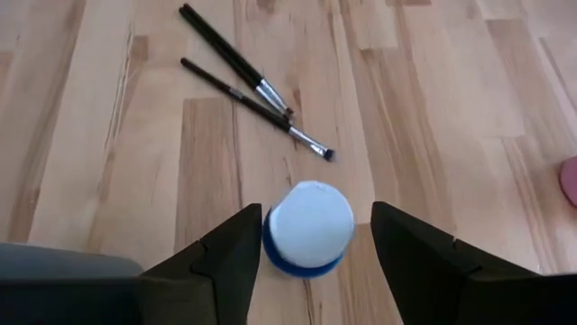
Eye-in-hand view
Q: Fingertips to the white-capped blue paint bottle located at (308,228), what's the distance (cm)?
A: 2.1 cm
